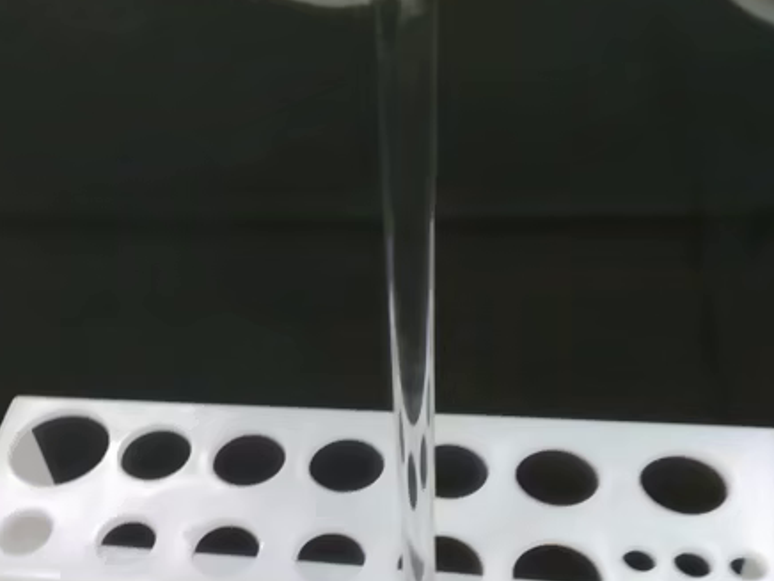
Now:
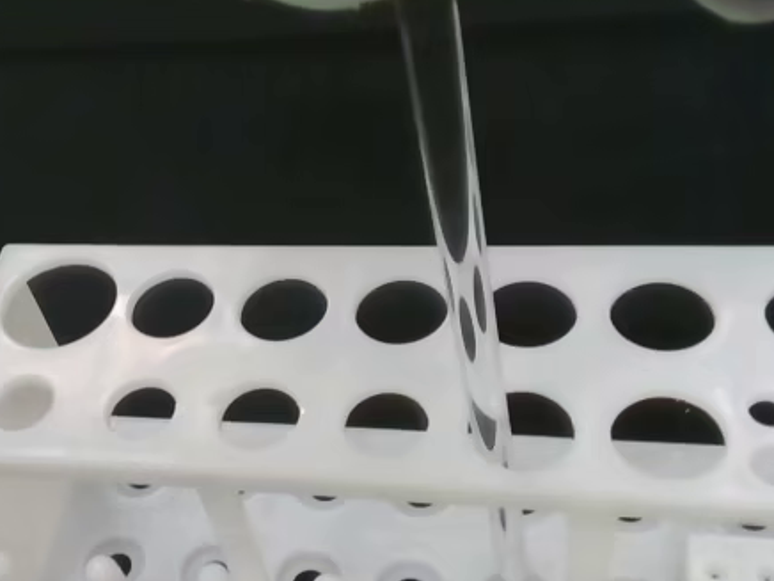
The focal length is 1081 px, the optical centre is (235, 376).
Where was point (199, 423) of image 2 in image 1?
[175, 553]
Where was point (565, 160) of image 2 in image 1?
[497, 333]
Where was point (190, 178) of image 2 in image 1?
[171, 334]
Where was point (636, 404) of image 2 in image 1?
[533, 549]
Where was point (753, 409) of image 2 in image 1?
[626, 557]
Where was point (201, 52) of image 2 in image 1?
[184, 223]
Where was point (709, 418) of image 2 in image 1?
[590, 563]
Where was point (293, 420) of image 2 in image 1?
[254, 553]
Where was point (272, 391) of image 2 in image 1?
[237, 529]
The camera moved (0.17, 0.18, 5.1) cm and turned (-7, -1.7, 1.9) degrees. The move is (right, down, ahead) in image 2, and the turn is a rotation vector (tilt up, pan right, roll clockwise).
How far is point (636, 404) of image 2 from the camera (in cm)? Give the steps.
In image 1: (533, 549)
Lens distortion: small
With the camera's turn undone = (533, 549) rotated by (7, 1.7, -1.9) degrees = (568, 406)
Shift in x = 568 - 636 = -68 px
Pixels from centre = 568 - 235 = 333 px
Depth = (focal length * move right - pixels from centre * move ahead) / shift = (1081 * 0.17 - 333 * 5.1) / (-68) = (183.77 - 1698.3) / (-68) = -1514.53 / (-68) = 22.3 cm
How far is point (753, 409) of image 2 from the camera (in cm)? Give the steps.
In image 1: (626, 557)
Lens distortion: small
With the camera's turn undone = (626, 557) rotated by (7, 1.7, -1.9) degrees = (661, 411)
Shift in x = 661 - 753 = -92 px
Pixels from centre = 661 - 235 = 426 px
Depth = (focal length * move right - pixels from centre * move ahead) / shift = (1081 * 0.17 - 426 * 5.1) / (-92) = (183.77 - 2172.6) / (-92) = -1988.83 / (-92) = 21.6 cm
